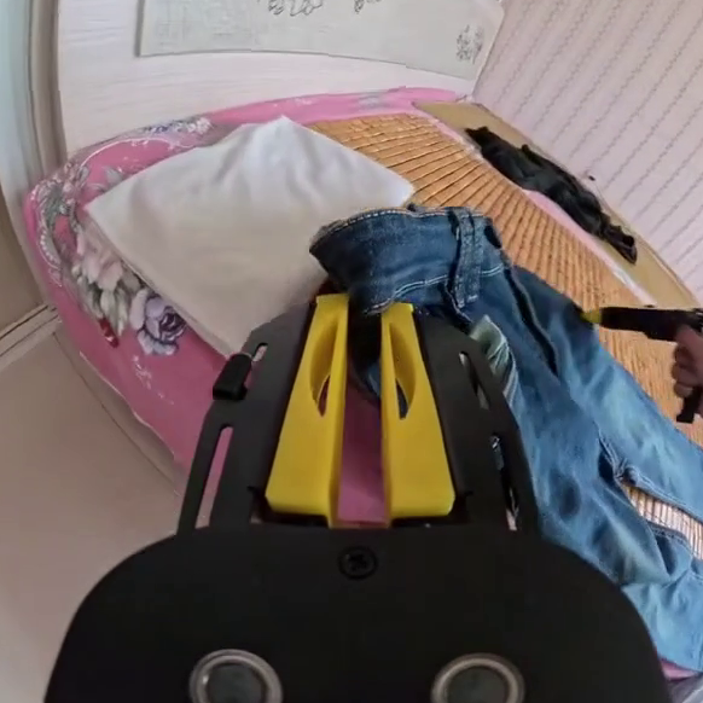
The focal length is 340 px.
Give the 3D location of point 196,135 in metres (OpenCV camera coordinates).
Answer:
(-0.275, -0.357, 0.474)

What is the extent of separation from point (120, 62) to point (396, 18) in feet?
2.69

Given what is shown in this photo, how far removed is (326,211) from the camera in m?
0.41

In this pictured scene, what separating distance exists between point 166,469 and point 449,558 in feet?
2.86

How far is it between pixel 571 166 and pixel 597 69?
0.65 m

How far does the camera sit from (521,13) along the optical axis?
46.88 inches

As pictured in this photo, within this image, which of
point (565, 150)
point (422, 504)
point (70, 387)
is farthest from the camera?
point (565, 150)

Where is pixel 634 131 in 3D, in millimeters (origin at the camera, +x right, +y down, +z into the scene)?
(1687, -1231, 1280)

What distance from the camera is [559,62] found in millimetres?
1277

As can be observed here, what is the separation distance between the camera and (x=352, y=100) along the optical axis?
0.79m

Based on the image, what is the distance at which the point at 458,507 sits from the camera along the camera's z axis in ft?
0.22

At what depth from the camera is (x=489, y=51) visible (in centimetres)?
142.3

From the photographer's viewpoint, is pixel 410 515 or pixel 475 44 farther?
pixel 475 44

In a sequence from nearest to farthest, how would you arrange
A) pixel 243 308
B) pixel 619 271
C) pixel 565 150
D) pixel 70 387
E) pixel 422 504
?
pixel 422 504 < pixel 243 308 < pixel 70 387 < pixel 619 271 < pixel 565 150

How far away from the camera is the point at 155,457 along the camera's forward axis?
747 mm

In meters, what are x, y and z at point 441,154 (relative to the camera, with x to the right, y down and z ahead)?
(0.253, -0.550, 0.831)

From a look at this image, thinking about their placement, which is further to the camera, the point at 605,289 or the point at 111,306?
the point at 605,289

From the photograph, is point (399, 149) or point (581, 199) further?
point (581, 199)

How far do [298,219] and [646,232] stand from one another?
2.39 m

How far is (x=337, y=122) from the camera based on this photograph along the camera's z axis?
2.243 ft

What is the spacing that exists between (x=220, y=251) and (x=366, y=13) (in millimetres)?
809

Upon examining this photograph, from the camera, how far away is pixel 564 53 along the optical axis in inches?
48.25

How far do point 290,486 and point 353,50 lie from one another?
3.350 feet
